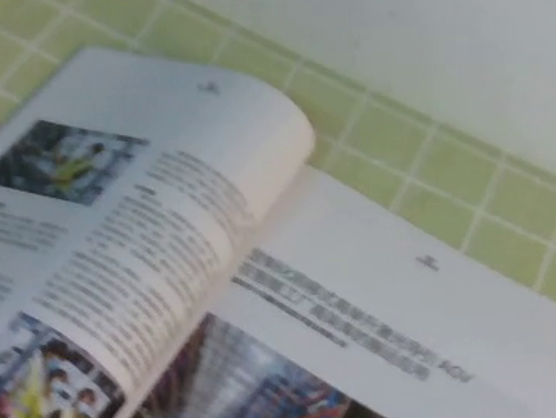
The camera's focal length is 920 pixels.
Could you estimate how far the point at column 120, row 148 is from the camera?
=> 52.5 centimetres, roughly.
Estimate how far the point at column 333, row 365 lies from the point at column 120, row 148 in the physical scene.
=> It comes to 17.1 centimetres.
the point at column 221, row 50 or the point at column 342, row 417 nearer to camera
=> I'd say the point at column 342, row 417.
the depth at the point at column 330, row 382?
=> I'd estimate 47.4 centimetres.
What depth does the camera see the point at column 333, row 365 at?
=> I'd say 48.1 centimetres.
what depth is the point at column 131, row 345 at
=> Close to 44.5 centimetres.
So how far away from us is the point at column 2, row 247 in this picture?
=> 48.8 centimetres from the camera.
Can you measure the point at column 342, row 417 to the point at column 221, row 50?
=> Around 25.8 centimetres, point to point.
